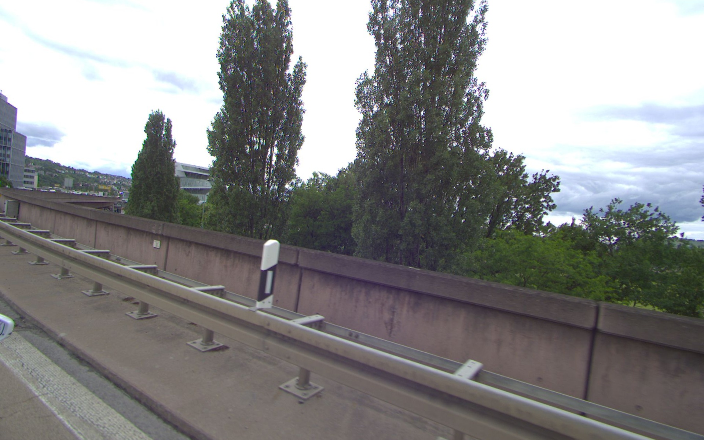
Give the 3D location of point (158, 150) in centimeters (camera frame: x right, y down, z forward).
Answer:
(-2827, -1109, 5234)

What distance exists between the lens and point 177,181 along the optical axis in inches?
2157

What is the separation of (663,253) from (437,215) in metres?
15.6

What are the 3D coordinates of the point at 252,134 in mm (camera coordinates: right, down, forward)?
(-5759, -5282, 20702)

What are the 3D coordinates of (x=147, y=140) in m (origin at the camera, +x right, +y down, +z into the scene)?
(-29.96, -12.55, 52.63)

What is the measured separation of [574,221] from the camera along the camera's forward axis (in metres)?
23.1

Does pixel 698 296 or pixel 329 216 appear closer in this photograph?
pixel 698 296

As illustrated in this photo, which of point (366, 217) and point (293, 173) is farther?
point (293, 173)

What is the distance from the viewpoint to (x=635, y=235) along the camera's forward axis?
22640 millimetres

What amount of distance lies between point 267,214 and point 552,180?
801 inches

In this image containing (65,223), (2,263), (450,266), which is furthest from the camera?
(450,266)

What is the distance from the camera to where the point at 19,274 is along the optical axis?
603 cm

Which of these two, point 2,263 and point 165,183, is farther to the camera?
point 165,183

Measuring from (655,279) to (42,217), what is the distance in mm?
26118

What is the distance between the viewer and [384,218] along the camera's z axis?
13890mm

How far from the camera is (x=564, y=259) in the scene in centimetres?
1630

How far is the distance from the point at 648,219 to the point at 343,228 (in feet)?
63.0

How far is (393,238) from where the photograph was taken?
15089mm

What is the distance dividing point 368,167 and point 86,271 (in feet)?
34.1

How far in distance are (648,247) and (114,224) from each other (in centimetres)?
2536

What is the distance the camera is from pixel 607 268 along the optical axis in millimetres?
21532

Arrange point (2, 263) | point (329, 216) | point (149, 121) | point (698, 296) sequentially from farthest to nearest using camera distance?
point (149, 121), point (329, 216), point (698, 296), point (2, 263)

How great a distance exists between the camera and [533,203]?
80.0 feet
